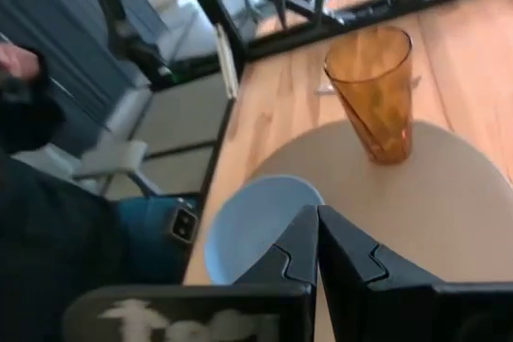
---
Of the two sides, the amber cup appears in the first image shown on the right.
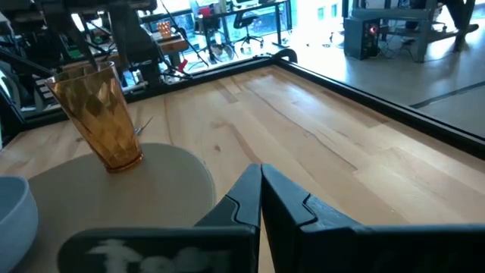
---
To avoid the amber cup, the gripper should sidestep right.
